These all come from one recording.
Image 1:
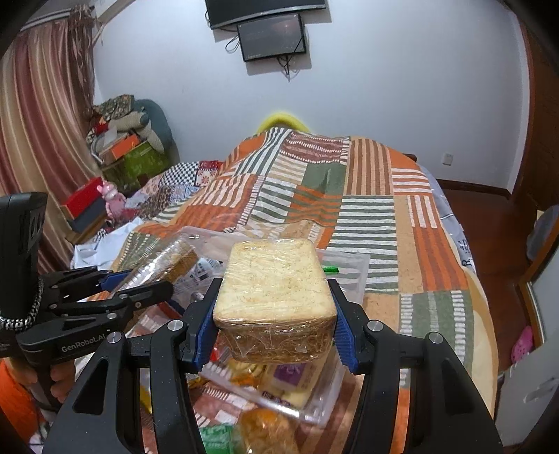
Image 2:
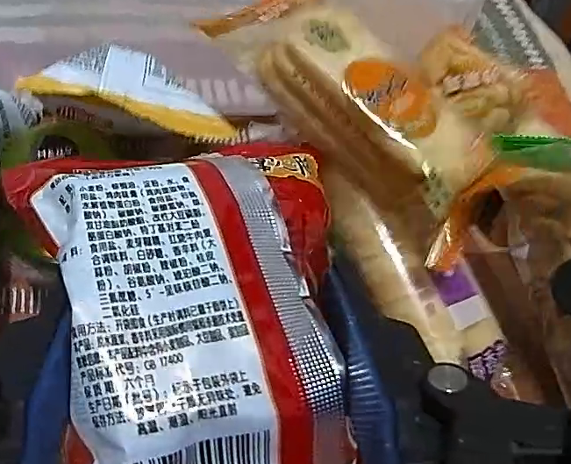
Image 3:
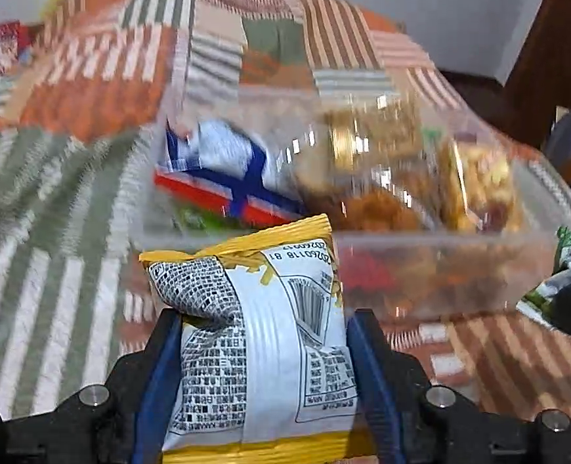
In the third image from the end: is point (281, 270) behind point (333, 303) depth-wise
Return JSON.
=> {"answer": true}
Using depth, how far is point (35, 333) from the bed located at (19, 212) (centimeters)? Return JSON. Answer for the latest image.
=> {"answer_cm": 8.7}
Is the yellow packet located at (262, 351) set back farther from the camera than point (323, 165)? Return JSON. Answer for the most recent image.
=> {"answer": false}
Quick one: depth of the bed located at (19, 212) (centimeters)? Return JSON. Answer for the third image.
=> {"answer_cm": 22.5}
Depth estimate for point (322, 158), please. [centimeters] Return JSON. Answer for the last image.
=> {"answer_cm": 19.1}
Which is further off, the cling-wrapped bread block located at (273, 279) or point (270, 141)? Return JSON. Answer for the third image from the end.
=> {"answer": "point (270, 141)"}
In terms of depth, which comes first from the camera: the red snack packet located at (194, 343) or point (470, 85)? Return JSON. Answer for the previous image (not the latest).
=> {"answer": "red snack packet located at (194, 343)"}
